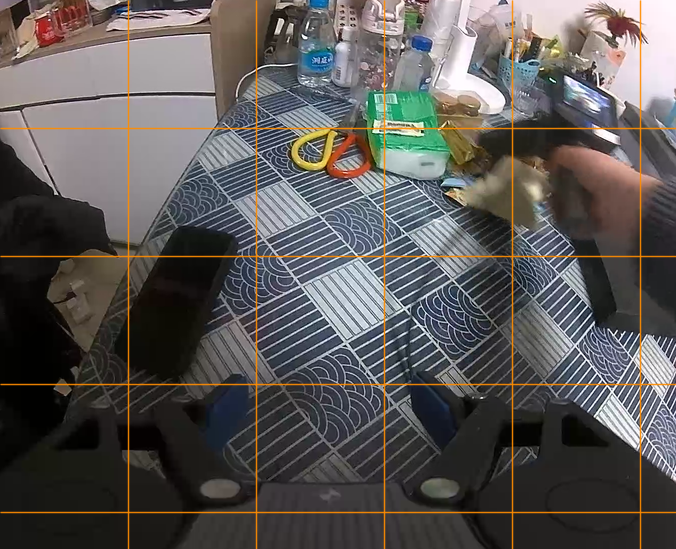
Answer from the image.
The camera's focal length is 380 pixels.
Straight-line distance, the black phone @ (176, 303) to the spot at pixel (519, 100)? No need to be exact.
0.79 m.
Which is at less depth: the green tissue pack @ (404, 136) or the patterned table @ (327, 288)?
The patterned table.
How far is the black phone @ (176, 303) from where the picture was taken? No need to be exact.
0.35 m.
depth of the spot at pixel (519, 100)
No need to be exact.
0.70 m.
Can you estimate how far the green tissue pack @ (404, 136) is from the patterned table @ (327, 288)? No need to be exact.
0.24 m.
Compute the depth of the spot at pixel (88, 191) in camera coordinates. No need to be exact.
1.00 m.
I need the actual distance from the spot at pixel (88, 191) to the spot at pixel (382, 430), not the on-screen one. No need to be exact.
1.16 m.
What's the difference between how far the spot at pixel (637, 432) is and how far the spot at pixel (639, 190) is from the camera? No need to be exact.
0.09 m.
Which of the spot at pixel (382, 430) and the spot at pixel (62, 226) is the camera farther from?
The spot at pixel (62, 226).
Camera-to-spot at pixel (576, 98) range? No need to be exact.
0.31 m.
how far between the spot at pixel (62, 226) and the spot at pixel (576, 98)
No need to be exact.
0.61 m.
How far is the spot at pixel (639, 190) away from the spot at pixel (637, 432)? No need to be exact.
0.30 m.
